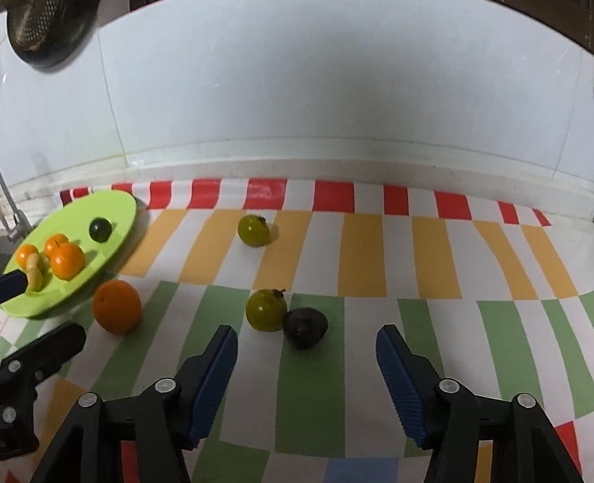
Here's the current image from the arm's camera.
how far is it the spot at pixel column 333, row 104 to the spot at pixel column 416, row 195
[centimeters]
13.1
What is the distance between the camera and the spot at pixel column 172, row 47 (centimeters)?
23.3
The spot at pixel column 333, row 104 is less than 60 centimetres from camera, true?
Yes.
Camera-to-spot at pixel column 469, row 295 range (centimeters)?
19.3
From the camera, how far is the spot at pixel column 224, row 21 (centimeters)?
21.5
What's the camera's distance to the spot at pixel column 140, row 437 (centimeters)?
4.9
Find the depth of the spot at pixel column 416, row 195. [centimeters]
28.6
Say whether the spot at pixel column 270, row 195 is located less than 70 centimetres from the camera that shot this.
Yes.
